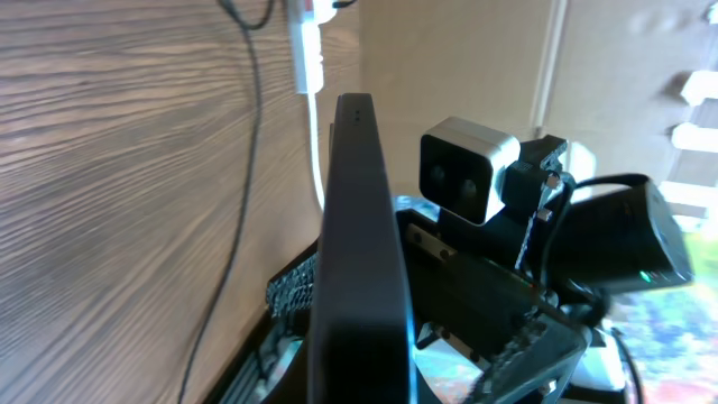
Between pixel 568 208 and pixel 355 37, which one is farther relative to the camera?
pixel 355 37

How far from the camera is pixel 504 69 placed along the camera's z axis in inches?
33.67

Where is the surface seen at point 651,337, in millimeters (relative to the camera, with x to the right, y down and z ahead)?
(887, 409, 1098)

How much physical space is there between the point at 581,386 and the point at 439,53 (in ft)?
2.400

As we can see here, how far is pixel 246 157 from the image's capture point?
1.491 feet

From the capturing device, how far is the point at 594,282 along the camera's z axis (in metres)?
0.217

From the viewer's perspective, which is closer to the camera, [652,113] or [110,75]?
[110,75]

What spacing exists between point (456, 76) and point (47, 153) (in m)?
0.830

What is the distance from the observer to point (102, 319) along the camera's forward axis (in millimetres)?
280

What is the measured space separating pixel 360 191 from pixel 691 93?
105.6 cm

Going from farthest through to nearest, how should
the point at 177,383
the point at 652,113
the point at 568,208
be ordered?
1. the point at 652,113
2. the point at 177,383
3. the point at 568,208

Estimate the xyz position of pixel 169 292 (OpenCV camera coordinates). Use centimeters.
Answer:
(-18.2, 8.6, 34.8)

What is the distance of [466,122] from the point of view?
0.181 meters

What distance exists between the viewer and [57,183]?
0.783ft

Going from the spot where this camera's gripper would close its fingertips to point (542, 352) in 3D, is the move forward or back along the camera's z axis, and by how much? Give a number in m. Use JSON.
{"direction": "forward", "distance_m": 0.052}

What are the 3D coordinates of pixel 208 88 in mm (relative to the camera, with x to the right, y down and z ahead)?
(-156, -118, 372)

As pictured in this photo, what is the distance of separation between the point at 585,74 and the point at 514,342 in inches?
34.86

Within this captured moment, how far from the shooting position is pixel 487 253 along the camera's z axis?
203 mm

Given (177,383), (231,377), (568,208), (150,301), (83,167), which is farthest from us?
(231,377)

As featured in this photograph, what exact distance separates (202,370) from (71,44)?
339 millimetres

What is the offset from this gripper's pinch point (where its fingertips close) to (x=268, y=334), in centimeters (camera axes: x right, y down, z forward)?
(-12.6, 15.1, 41.3)

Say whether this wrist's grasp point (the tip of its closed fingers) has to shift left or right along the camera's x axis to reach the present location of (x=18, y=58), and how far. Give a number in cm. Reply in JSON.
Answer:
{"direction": "left", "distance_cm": 19.8}

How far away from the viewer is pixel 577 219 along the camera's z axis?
222 millimetres

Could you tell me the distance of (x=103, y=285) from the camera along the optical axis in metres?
0.278

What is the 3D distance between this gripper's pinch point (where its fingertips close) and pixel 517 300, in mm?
106

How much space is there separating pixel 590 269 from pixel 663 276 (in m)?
0.034

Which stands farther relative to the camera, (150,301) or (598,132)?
(598,132)
